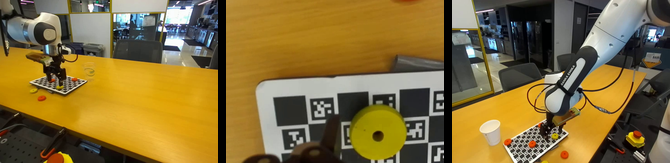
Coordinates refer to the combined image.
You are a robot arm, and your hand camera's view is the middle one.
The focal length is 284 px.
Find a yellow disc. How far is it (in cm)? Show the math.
Location: (379, 123)
Opposite edges: (354, 149), (400, 115)
Size in pixels = sqrt((400 - 354)^2 + (149 - 115)^2) = 57 px
Physical size ≈ 3.7 cm
Distance = focal length * physical size / size in pixels = 284 * 3.7 / 57 = 18.4 cm
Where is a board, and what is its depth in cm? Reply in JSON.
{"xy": [443, 128], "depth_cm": 19.3}
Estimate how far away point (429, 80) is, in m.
0.182
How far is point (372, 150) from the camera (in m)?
0.183
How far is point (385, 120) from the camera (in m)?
0.178
